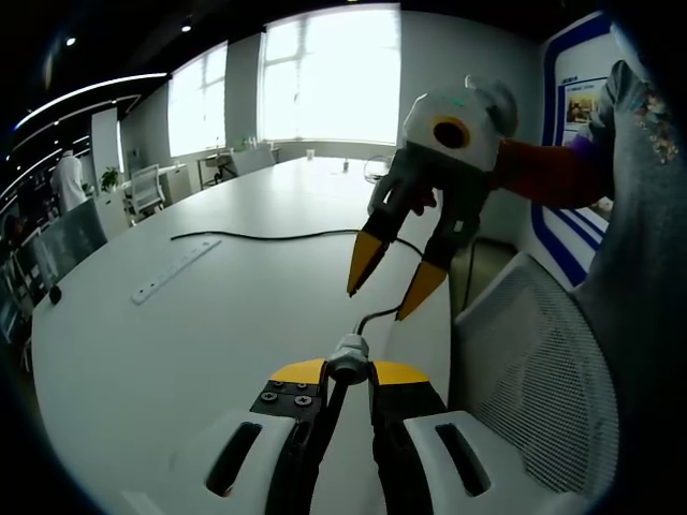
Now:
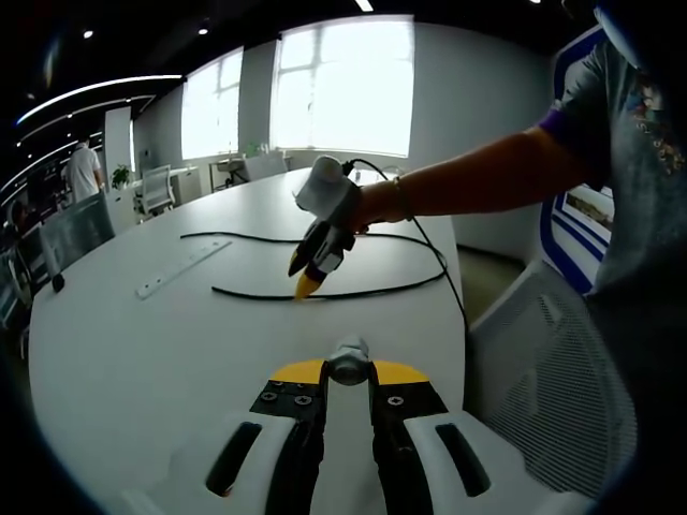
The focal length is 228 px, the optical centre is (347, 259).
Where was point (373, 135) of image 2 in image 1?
[360, 124]
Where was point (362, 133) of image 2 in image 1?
[349, 122]
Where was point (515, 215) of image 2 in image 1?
[506, 200]
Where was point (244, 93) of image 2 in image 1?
[229, 88]
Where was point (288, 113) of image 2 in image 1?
[274, 105]
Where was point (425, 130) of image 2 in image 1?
[413, 117]
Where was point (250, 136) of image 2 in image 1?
[237, 130]
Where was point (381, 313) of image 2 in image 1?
[370, 308]
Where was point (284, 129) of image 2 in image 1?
[271, 121]
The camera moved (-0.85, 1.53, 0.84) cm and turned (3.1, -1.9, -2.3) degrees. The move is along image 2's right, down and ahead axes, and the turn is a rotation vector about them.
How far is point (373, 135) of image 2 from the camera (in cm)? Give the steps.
In image 1: (360, 124)
Lens distortion: too large to triangulate
Estimated depth ≈ 228.1 cm
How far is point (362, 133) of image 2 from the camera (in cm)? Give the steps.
In image 1: (349, 122)
Lens distortion: too large to triangulate
Estimated depth ≈ 231.5 cm
